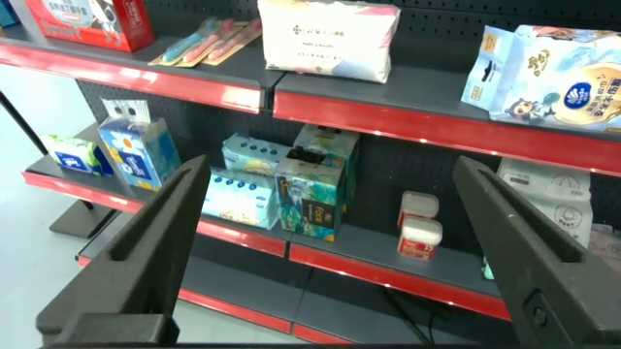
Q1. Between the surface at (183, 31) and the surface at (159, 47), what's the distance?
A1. 0.083 metres

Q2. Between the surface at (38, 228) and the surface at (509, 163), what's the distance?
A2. 1.619 metres

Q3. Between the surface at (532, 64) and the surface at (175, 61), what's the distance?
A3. 0.512 metres

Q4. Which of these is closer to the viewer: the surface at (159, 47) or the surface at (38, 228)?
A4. the surface at (159, 47)

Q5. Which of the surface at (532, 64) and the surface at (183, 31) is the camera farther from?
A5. the surface at (183, 31)

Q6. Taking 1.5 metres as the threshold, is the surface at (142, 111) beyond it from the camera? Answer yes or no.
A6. no

